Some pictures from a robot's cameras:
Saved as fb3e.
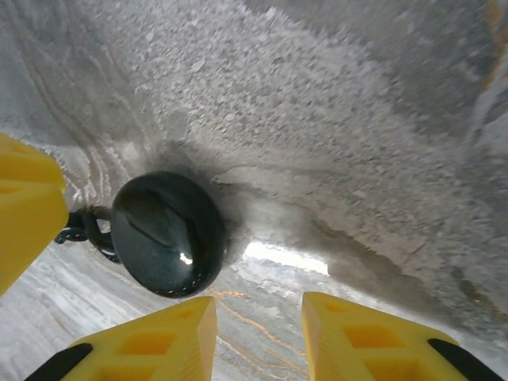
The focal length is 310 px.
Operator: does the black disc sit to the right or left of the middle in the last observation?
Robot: left
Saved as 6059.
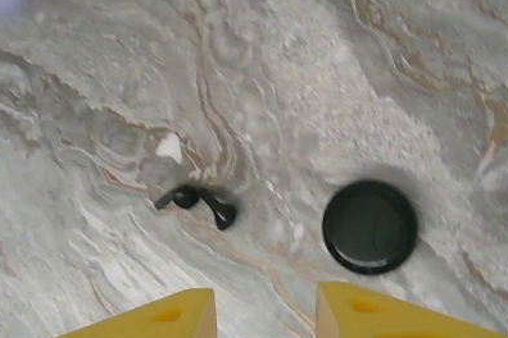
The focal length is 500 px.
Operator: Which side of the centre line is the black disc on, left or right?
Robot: right
